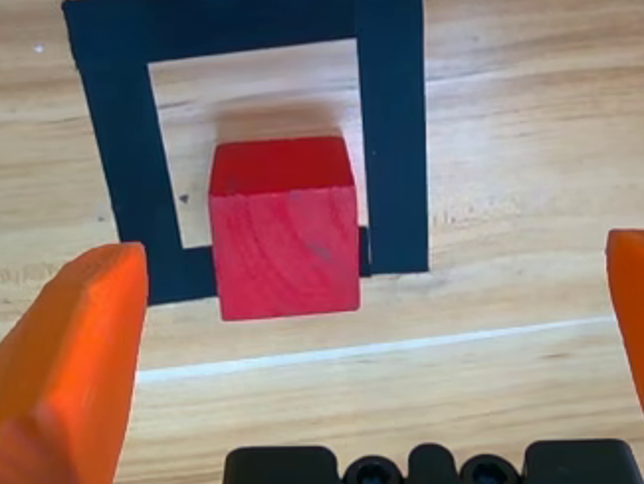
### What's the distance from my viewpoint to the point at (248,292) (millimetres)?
220 millimetres

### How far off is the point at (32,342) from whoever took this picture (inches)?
4 inches

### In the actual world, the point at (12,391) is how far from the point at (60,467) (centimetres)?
1 centimetre

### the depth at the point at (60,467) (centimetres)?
10 centimetres

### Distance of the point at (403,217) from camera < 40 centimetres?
yep

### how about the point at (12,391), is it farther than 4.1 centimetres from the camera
yep

